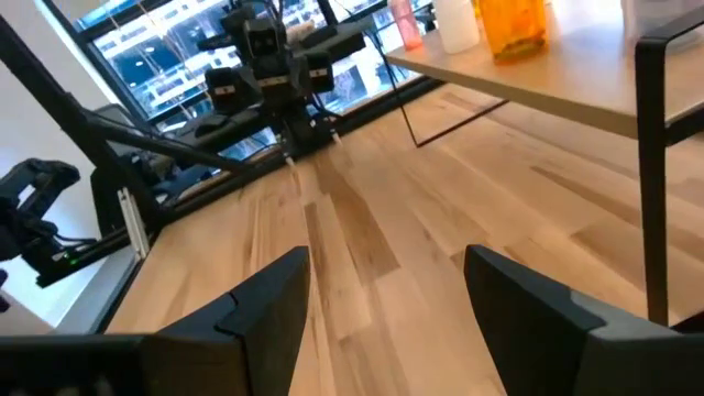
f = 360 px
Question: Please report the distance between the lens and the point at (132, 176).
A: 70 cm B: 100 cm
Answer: A

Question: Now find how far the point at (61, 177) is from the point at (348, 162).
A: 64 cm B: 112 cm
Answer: A

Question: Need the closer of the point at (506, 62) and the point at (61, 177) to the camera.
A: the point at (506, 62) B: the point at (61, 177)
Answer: A

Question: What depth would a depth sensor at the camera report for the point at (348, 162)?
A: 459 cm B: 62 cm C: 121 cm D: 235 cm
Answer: B

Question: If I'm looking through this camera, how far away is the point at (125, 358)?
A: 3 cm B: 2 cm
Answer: A

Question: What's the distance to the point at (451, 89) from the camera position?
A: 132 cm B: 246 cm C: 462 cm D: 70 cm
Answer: D

